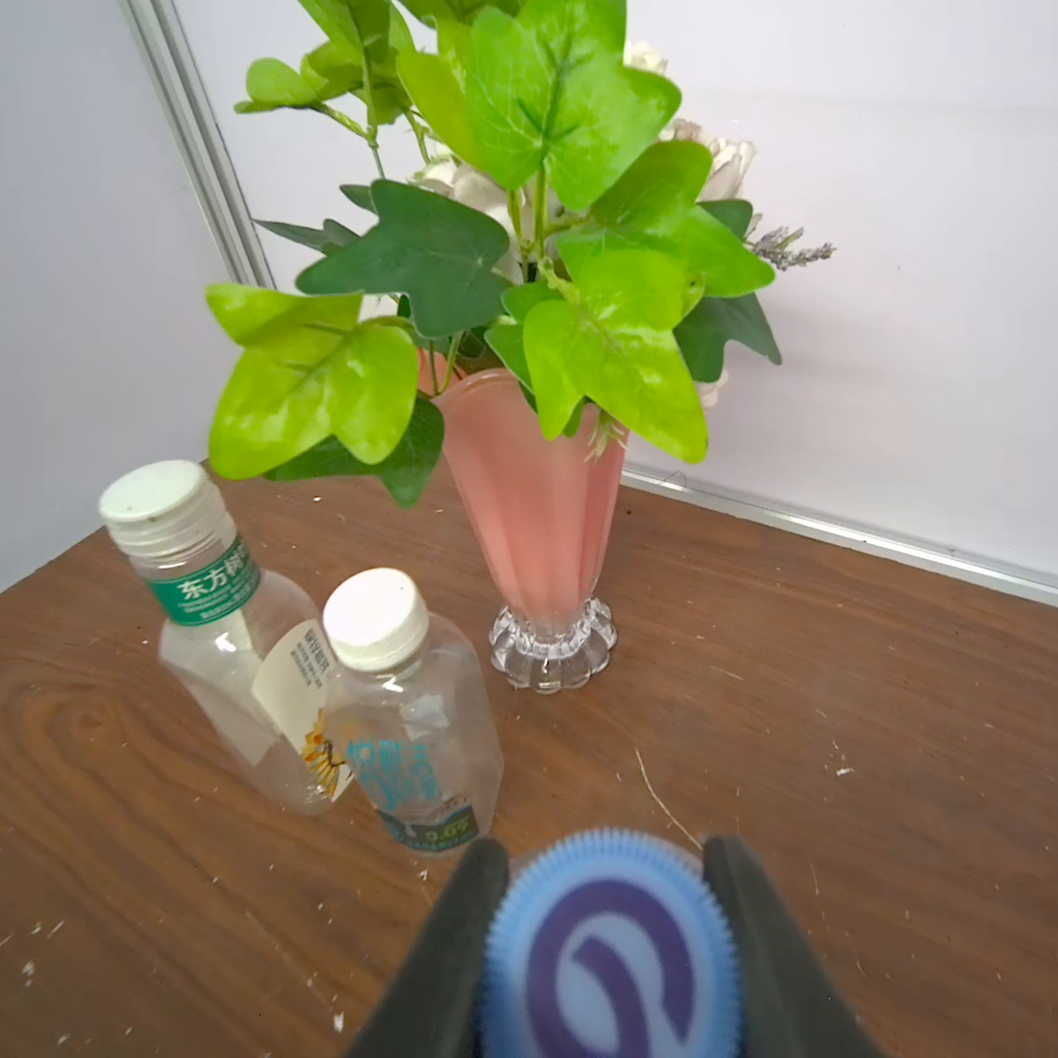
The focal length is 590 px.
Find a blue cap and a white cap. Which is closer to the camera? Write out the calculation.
Blue cap: pixel (614, 967), depth ≈ 7.5 cm
White cap: pixel (372, 614), depth ≈ 25.5 cm
Comparison: 7.5 < 25.5
Closer to the camera: blue cap
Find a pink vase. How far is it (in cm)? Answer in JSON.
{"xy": [537, 487], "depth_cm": 29.2}
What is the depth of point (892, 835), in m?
0.348
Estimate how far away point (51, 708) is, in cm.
41.8
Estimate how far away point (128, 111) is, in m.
0.547
